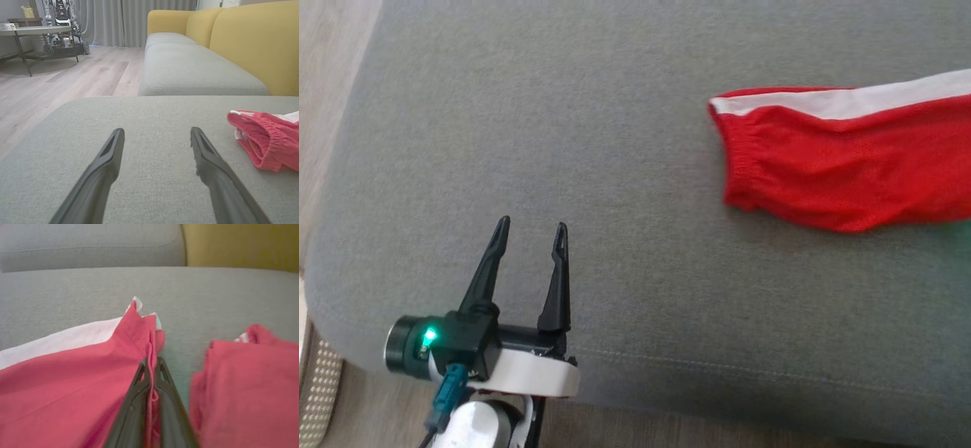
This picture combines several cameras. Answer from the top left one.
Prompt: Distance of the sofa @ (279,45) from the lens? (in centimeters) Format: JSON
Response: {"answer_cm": 66.9}

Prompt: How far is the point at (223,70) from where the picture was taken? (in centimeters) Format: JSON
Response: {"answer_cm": 78.5}

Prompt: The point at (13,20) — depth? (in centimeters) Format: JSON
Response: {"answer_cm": 223.4}

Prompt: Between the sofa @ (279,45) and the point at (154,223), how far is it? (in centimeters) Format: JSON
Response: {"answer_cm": 83.5}

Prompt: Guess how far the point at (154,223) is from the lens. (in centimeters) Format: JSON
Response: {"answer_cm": 19.8}

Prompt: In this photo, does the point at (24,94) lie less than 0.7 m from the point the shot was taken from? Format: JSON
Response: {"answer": false}

